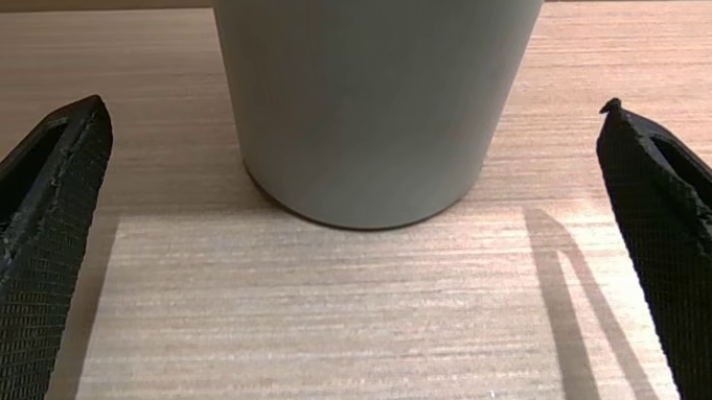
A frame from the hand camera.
Operator: How far away from the viewer does the spot at column 263, row 312 sit?
Robot: 0.143 m
Operator: How far away from the viewer does the spot at column 94, row 114 sit?
Robot: 0.115 m
Operator: How far away from the viewer does the spot at column 520, row 354 sit?
Robot: 0.140 m
